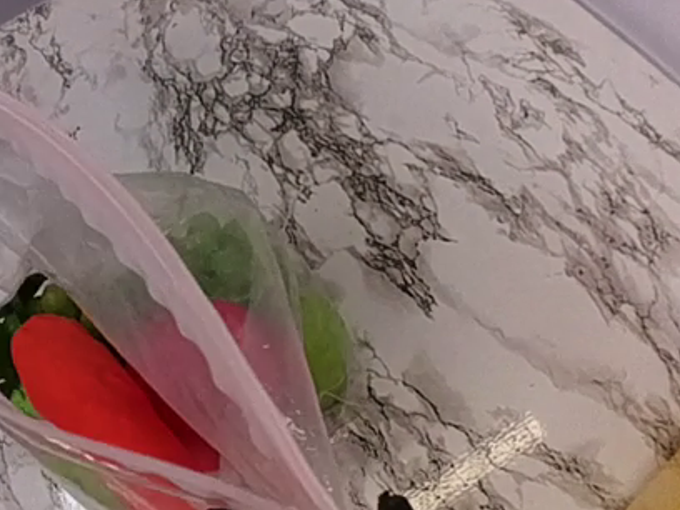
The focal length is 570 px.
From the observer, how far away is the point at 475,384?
341 millimetres

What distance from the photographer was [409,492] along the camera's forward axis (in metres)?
0.31

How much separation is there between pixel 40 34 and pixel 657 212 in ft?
2.05

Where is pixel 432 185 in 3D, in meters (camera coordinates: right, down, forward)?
(0.067, -0.050, 0.411)

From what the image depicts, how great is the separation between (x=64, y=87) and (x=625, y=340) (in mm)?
523

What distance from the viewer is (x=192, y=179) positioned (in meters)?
0.43

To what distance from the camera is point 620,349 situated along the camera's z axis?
0.34 metres

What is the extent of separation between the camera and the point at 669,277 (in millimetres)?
364

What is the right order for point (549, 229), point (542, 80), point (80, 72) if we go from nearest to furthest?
1. point (549, 229)
2. point (542, 80)
3. point (80, 72)

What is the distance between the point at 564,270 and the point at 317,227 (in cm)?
17.3

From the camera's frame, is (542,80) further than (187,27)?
No

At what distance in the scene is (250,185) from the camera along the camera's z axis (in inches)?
16.59

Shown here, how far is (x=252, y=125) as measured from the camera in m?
0.45

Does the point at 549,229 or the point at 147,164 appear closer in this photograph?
the point at 549,229

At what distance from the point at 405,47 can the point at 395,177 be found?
143mm

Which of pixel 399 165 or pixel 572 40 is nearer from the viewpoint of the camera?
pixel 399 165

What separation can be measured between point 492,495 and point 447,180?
21.9 cm

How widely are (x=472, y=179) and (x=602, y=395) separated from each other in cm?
17.8

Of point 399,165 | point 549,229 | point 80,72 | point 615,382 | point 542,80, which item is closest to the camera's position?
point 615,382

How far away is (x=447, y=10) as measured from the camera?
506 mm

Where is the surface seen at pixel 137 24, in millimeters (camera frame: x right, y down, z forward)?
(-204, -236, 529)

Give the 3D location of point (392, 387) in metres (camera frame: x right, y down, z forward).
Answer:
(0.032, 0.080, 0.343)

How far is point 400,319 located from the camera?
36.5 cm
